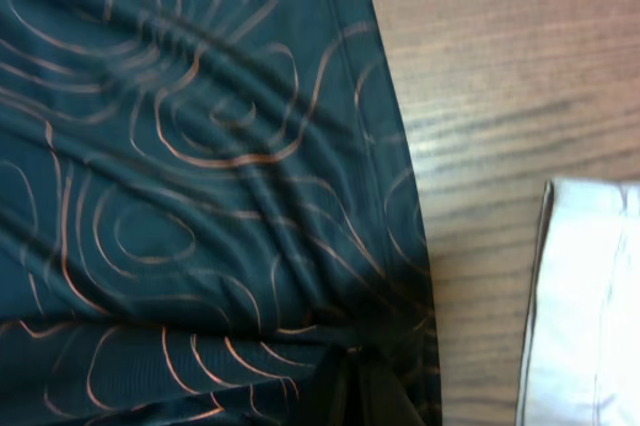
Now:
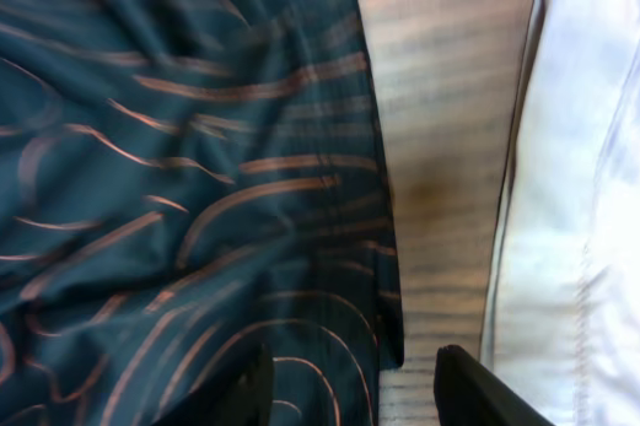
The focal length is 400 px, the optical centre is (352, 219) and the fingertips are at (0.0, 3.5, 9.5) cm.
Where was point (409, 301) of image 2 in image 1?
[450, 408]
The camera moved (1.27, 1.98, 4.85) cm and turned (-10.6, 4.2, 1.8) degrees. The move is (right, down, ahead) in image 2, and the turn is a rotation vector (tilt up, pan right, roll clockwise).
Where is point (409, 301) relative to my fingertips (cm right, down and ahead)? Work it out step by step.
In image 1: (450, 408)
Lens distortion: small, but the shift is too small to rely on once the turn is undone
Depth by eye ≈ 14.4 cm
Right of the camera = (x - centre x) * depth / focal length = (409 - 352) * 14.4 / 400 = 2.1 cm
Down from the camera = (y - centre y) * depth / focal length = (301 - 219) * 14.4 / 400 = 3.0 cm
Offset = (right, down, depth) - fingertips = (2.1, 3.0, 14.4) - (0.0, 3.5, 9.5) = (2.1, -0.5, 4.9) cm
Between the fingers? no
